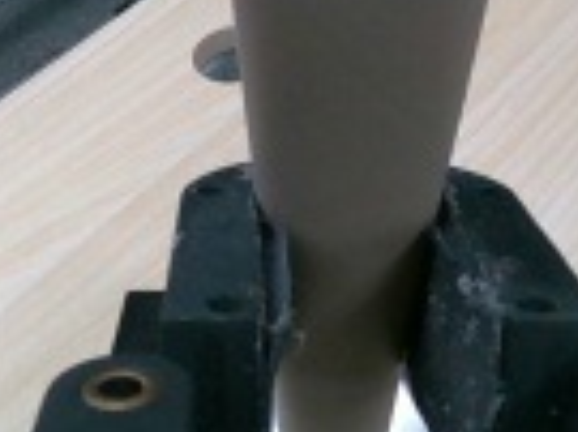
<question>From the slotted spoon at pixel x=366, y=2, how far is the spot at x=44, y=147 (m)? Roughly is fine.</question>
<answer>0.46m.</answer>
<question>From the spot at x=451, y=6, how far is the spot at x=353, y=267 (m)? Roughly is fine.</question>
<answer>0.03m.</answer>
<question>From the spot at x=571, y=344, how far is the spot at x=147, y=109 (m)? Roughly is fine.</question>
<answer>0.46m.</answer>
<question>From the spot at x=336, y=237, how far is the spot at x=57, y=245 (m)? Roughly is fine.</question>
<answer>0.39m.</answer>
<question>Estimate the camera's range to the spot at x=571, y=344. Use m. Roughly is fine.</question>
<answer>0.08m.</answer>
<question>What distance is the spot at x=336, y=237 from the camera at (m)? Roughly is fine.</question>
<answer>0.09m.</answer>
